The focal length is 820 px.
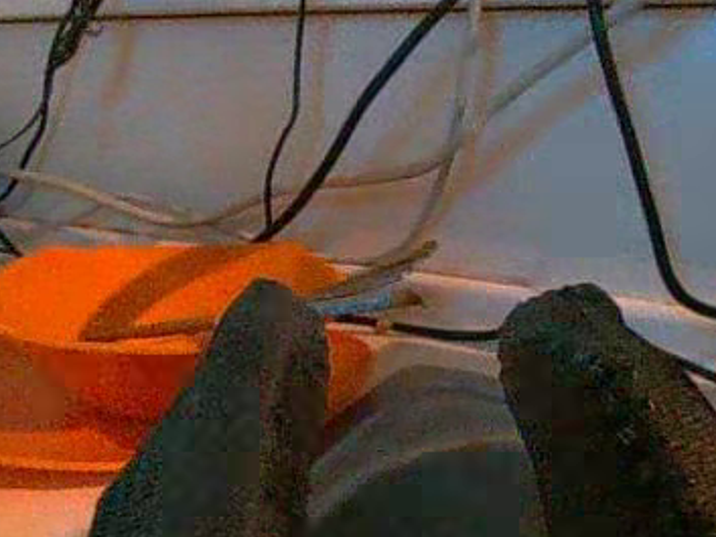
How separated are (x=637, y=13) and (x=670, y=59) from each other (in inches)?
1.17

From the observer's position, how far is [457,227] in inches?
19.11

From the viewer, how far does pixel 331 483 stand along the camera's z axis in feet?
1.11

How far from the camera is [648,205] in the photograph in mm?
362

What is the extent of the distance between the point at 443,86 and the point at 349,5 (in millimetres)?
73

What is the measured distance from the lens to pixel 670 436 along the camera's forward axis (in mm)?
69

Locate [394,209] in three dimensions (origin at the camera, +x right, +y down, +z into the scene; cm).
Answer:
(2.2, -3.5, 49.8)

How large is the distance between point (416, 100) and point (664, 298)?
0.18 metres

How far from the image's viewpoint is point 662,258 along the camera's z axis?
365mm

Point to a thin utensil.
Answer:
(319, 296)

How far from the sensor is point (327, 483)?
1.108 ft

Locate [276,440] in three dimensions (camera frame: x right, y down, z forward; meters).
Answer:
(-0.007, 0.015, 0.071)

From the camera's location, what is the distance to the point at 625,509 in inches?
2.78

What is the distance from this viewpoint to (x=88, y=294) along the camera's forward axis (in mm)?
446

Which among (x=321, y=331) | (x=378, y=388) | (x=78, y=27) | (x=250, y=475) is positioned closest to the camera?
(x=250, y=475)

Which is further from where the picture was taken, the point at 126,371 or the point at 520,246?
the point at 520,246

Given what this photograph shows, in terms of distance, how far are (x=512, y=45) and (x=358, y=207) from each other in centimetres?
13.4

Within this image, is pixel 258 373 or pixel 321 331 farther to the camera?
pixel 321 331

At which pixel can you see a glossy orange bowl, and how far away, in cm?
(147, 313), 45.5 cm
